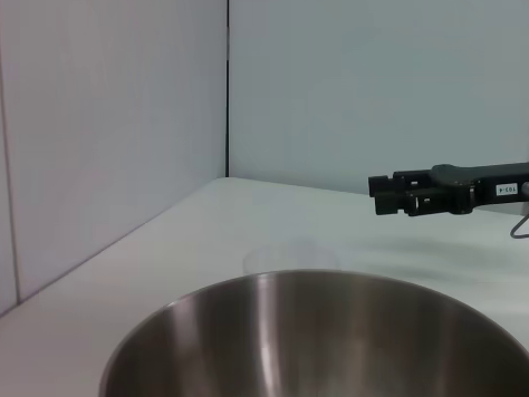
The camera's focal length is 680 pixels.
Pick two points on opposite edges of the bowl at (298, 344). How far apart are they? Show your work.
Physical size ≈ 20.4 cm
Edge pixels: (121, 345), (519, 345)
Apparent size = 519 - 121 = 398 px
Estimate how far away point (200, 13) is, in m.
0.804
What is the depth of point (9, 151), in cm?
53.5
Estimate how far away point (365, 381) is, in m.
0.416
